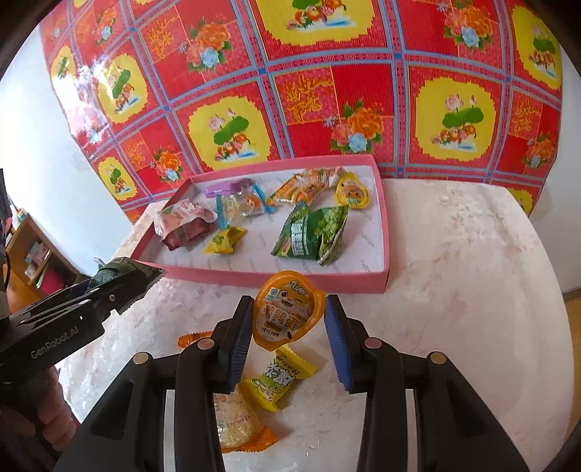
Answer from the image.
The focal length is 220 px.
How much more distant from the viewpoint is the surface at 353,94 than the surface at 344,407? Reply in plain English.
Roughly 83 mm farther from the camera.
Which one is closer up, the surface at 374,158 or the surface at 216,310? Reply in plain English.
The surface at 216,310, I think.
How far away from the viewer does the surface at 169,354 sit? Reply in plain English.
Around 167 mm.
